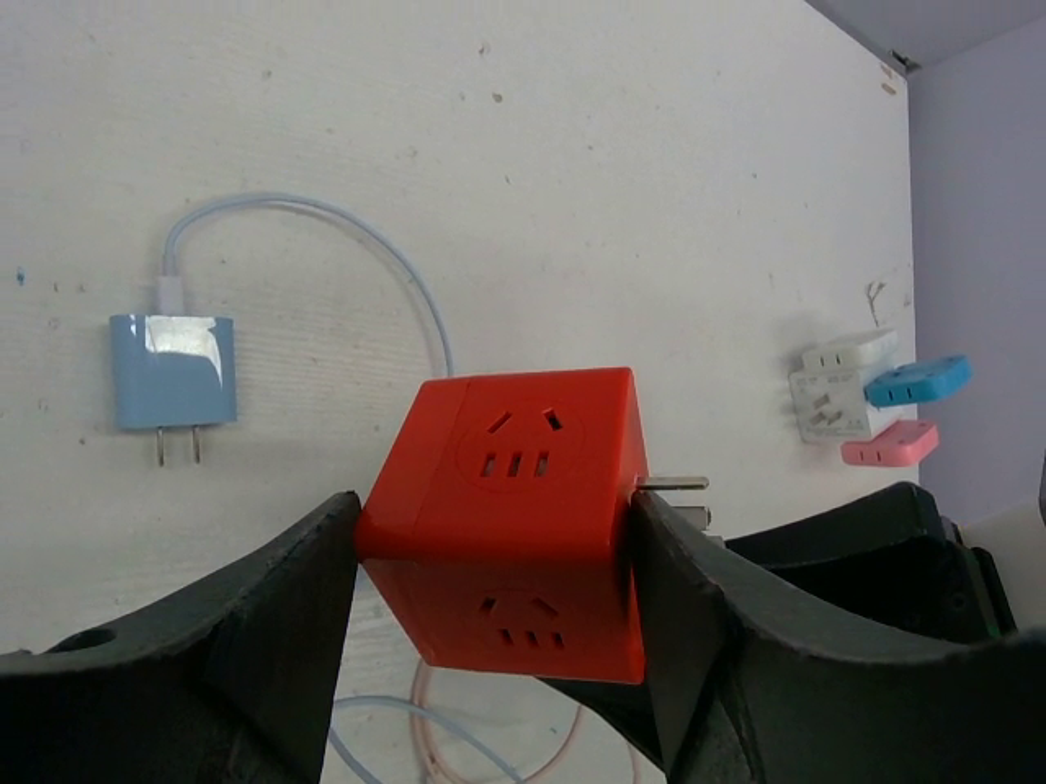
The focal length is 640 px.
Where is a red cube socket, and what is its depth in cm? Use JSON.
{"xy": [515, 507], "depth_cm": 13.5}
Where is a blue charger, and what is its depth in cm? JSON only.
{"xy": [172, 371], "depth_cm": 23.5}
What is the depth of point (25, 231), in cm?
23.3
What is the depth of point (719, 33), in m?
0.493
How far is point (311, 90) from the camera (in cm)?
29.9
